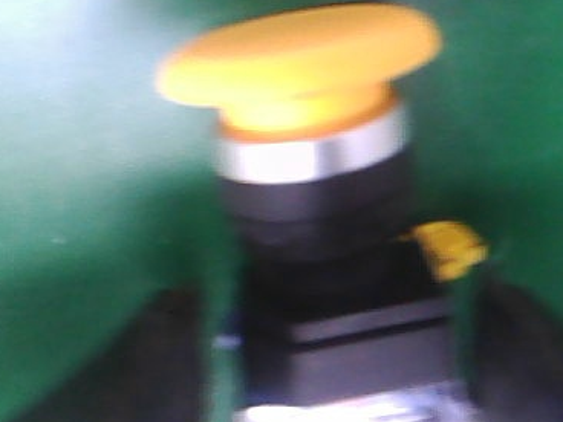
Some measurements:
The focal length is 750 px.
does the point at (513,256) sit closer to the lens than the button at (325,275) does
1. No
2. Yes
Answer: 1
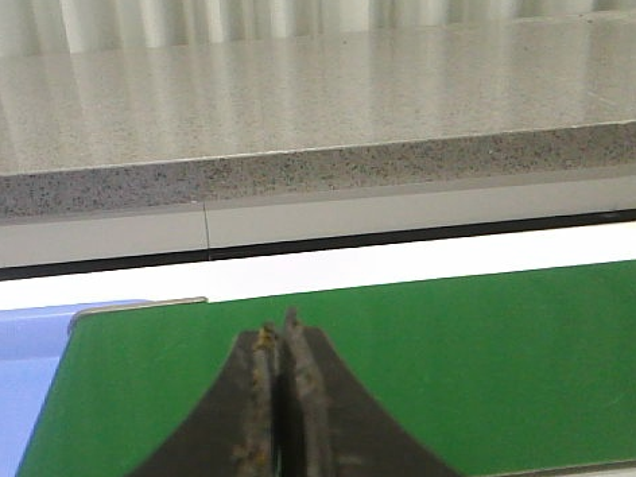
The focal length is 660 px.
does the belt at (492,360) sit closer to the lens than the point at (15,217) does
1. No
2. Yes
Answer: 2
